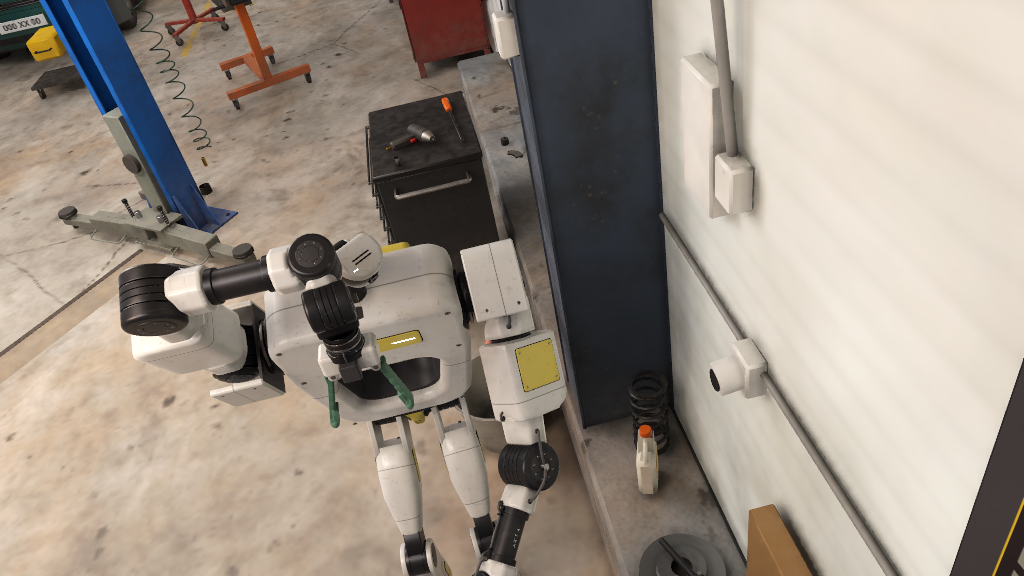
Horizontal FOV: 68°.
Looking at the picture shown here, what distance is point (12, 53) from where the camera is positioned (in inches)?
351.75

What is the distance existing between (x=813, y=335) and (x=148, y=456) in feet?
9.892

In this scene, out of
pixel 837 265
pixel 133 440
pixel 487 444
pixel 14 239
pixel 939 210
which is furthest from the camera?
pixel 14 239

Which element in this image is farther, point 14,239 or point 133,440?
point 14,239

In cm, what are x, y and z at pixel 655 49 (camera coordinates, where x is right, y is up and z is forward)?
(34.8, 57.9, 184.7)

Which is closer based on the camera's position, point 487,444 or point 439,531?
point 439,531

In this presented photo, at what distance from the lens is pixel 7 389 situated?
3910mm

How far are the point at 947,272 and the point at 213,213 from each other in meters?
4.792

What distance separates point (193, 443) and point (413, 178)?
1535 millimetres

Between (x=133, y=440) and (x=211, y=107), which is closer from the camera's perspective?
(x=133, y=440)

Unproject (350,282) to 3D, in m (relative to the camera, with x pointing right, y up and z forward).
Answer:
(-0.307, 0.010, 1.446)

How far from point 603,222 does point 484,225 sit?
4.268 ft

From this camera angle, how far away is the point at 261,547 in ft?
9.447

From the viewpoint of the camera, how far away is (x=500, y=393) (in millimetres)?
1624

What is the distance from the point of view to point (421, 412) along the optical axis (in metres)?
2.004

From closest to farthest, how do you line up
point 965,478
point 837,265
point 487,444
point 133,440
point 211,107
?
1. point 965,478
2. point 837,265
3. point 487,444
4. point 133,440
5. point 211,107

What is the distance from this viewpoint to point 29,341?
4.200 meters

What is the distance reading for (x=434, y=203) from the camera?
3270mm

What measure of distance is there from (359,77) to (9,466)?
4096 millimetres

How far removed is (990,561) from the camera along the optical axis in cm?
94.2

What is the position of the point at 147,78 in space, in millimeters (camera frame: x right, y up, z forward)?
(-3541, 2035, 7392)

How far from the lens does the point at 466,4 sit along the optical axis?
5910 millimetres

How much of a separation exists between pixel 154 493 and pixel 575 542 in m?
1.794
